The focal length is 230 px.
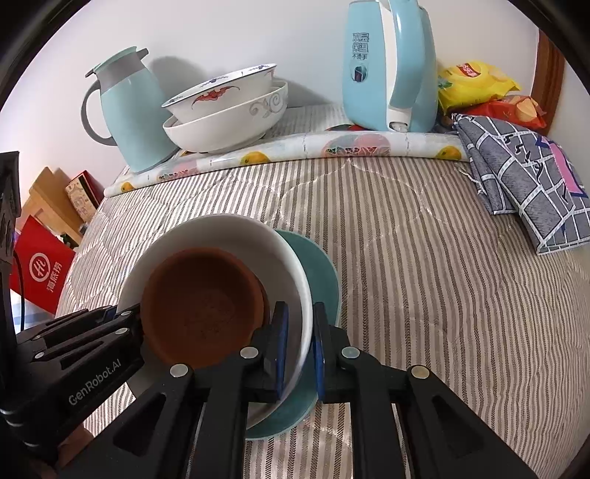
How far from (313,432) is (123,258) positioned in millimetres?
293

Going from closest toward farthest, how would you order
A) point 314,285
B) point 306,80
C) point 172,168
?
point 314,285 → point 172,168 → point 306,80

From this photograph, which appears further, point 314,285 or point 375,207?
point 375,207

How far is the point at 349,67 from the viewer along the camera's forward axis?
225 millimetres

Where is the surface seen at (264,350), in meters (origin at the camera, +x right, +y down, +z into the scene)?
(-0.013, 0.038, 0.081)

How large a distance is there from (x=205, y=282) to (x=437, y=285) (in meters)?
0.173

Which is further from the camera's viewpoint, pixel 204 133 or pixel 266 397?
pixel 204 133

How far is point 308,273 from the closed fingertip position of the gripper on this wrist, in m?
0.026

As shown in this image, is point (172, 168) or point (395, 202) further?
point (172, 168)

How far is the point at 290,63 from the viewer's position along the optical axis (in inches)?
11.85

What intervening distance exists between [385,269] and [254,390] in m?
0.144

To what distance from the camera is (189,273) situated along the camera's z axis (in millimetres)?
123

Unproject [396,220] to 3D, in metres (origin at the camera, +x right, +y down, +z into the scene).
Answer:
(0.092, -0.029, 0.200)

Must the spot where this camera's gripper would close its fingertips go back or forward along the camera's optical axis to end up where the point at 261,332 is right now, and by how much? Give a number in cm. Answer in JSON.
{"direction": "back", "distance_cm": 3.7}

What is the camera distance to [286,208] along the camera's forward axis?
0.227 meters

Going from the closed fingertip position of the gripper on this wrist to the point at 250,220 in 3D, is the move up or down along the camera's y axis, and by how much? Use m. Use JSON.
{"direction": "up", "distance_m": 0.053}

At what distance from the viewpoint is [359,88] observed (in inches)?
9.14

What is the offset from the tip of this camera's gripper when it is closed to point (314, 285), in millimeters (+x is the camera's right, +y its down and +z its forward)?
(8, -16, 8)

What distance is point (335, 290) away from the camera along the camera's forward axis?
13.3 centimetres

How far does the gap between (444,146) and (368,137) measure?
0.100 metres

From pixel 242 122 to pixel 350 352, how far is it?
26.2cm

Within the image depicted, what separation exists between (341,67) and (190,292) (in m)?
0.420

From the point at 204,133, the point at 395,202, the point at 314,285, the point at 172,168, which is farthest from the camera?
the point at 172,168

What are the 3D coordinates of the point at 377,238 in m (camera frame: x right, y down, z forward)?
(0.069, -0.011, 0.193)

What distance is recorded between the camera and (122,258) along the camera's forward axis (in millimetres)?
235

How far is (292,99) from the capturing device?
1.194 feet

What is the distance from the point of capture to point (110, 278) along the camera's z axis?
22.2 centimetres
